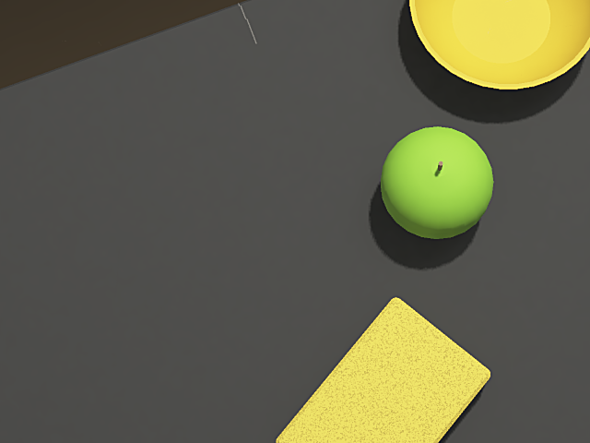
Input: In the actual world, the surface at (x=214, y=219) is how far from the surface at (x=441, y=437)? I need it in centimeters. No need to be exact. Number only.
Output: 19
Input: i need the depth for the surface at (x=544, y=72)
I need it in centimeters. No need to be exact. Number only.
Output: 78
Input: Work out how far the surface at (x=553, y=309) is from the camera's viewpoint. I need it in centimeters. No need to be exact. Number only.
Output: 76
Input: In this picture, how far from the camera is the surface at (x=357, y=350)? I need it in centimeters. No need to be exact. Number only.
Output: 74
